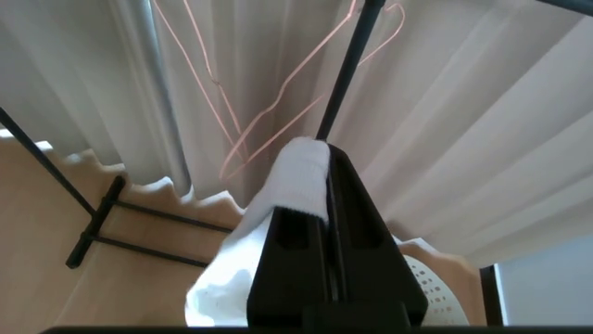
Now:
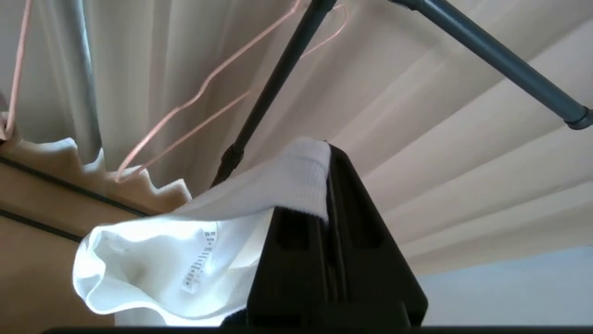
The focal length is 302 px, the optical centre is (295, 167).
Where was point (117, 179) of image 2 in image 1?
[206, 205]
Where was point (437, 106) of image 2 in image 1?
[507, 67]
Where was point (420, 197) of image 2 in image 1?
[508, 167]
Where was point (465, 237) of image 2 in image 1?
[575, 203]
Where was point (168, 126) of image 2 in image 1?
[245, 148]
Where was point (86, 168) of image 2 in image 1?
[183, 200]
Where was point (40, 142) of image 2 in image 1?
[145, 183]
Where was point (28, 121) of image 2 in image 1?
[135, 168]
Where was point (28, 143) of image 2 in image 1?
[137, 186]
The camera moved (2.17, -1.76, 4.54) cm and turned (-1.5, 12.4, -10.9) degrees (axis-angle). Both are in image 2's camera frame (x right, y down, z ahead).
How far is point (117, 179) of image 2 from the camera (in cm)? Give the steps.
Same point in image 1: (206, 205)
Lens distortion: small
Without the rotation = (206, 205) rotated by (1.5, -12.4, 10.9) degrees = (124, 175)
Shift in x = 124 - 117 = 7 px, too small to triangulate
Estimated depth ≈ 121.1 cm
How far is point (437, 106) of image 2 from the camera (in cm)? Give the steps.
Same point in image 1: (507, 67)
Lens distortion: small
Without the rotation = (507, 67) rotated by (1.5, -12.4, 10.9) degrees = (436, 102)
Shift in y = 102 - 106 = -4 px, too small to triangulate
Estimated depth ≈ 62.0 cm
